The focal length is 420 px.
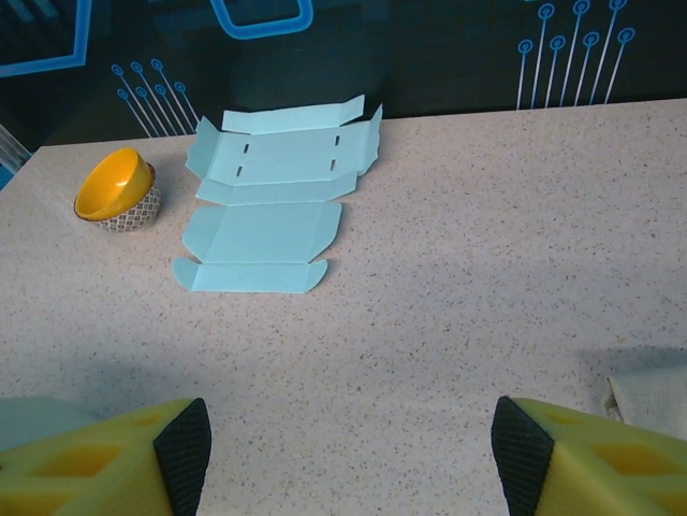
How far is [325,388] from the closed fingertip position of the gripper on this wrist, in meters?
0.319

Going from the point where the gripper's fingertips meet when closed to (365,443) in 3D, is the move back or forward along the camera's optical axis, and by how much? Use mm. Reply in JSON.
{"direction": "forward", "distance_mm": 270}

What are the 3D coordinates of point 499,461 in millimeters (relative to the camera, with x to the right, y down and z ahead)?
(33, 43, 90)

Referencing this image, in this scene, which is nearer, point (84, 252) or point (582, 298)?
point (582, 298)

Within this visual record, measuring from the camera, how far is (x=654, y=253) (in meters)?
0.410

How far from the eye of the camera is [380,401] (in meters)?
0.382

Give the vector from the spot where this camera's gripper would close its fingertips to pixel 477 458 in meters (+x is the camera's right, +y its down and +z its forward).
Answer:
(0.105, 0.124, 0.244)

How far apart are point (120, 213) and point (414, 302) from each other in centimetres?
38.6

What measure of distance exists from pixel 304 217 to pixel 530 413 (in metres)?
0.477

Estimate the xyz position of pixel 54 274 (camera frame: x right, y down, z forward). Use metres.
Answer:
(-0.407, 0.017, 0.582)

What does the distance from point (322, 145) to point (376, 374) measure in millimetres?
353

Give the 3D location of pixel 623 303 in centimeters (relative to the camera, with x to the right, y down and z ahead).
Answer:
(25.8, 3.8, 38.7)

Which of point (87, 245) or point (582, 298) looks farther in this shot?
point (87, 245)

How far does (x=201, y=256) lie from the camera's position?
0.533 m

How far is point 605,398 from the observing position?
1.004ft

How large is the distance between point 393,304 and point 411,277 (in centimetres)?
3.8

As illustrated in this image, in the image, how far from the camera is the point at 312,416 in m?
0.387

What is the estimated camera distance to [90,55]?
25.06 inches

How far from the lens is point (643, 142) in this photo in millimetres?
498

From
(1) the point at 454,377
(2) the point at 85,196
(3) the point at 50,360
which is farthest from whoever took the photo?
(2) the point at 85,196

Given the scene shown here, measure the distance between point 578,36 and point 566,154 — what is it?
13.9cm

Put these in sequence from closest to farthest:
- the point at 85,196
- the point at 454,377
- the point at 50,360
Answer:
1. the point at 454,377
2. the point at 50,360
3. the point at 85,196

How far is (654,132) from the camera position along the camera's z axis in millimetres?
504

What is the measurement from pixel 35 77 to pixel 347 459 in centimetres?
77.2

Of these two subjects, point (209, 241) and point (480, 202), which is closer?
point (480, 202)

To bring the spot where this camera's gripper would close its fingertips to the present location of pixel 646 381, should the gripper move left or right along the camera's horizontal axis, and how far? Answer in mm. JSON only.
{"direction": "right", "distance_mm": 209}

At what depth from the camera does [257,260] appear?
1.684ft
